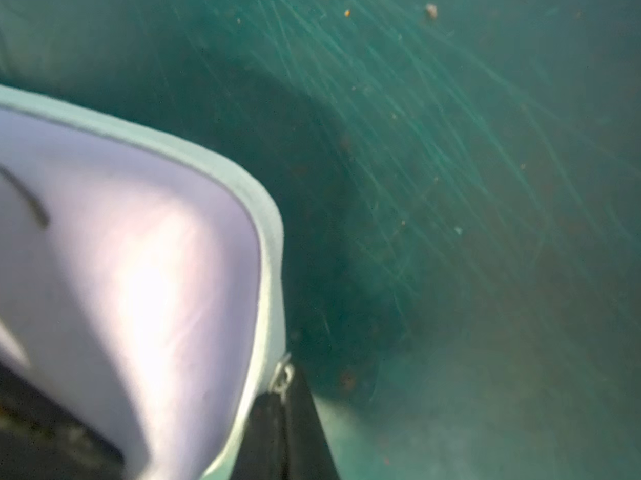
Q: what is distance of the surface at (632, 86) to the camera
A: It's 0.09 metres away.
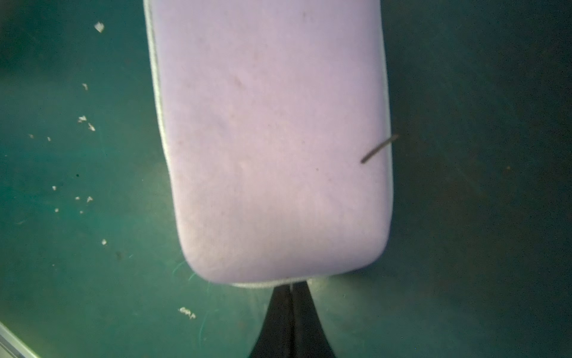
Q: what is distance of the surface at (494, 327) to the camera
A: It's 0.10 metres away.
